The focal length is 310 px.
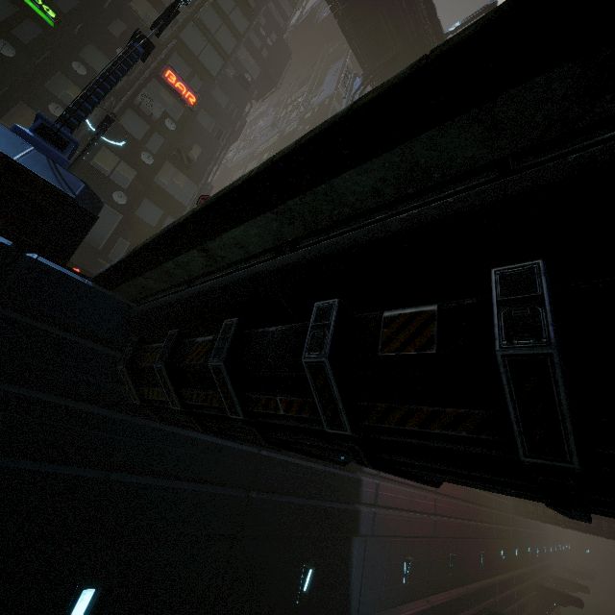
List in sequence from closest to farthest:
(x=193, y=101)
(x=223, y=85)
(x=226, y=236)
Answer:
(x=226, y=236) → (x=193, y=101) → (x=223, y=85)

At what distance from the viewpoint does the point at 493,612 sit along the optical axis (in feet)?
59.1

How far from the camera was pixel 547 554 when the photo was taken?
3953 centimetres

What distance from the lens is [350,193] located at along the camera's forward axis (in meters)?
2.70

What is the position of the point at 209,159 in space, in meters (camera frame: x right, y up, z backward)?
(-6.91, 10.35, -21.58)

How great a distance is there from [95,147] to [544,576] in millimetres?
56719

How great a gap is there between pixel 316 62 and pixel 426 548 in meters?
54.1

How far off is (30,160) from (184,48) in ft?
65.0

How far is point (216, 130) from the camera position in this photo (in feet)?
73.7

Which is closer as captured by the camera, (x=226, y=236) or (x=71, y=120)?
(x=226, y=236)

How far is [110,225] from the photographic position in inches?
588

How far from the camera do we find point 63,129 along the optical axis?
666 centimetres

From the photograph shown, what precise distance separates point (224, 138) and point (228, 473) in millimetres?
22784

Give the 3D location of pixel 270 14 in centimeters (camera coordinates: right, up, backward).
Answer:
(-353, 2795, -2938)

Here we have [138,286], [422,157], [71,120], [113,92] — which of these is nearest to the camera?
[422,157]

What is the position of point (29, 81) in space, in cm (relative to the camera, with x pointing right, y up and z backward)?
(-1304, 1061, -1441)

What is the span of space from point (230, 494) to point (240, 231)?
6.09 m

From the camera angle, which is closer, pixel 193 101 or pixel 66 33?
pixel 66 33

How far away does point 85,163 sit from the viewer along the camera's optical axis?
14016mm

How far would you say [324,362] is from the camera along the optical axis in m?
2.29

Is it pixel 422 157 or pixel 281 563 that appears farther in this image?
pixel 281 563

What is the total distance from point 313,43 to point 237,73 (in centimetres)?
2610

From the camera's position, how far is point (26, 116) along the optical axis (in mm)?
14219
